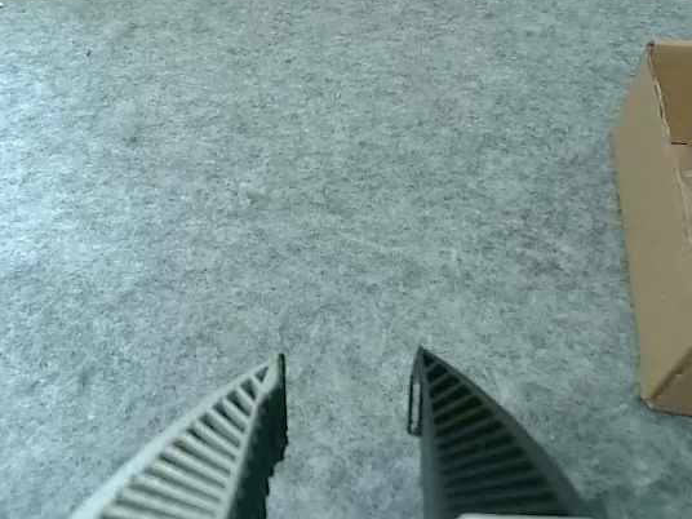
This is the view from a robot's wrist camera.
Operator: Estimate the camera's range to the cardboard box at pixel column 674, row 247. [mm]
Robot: Roughly 203 mm from the viewpoint.
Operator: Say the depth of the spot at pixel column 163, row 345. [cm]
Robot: Depth: 23 cm.
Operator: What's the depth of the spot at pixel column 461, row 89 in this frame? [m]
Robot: Somewhere near 0.32 m.
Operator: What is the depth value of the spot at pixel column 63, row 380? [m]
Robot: Its depth is about 0.22 m.
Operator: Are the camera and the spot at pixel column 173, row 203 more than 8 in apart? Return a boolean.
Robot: True
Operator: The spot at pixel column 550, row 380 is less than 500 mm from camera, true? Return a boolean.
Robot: True
